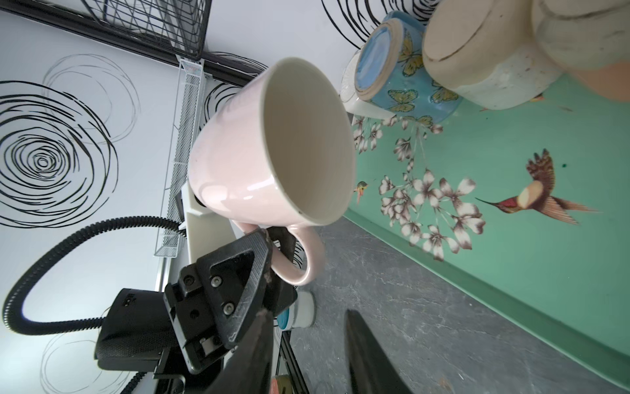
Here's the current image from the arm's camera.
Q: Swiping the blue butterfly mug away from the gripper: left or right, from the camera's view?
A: right
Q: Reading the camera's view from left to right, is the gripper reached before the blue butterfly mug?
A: yes
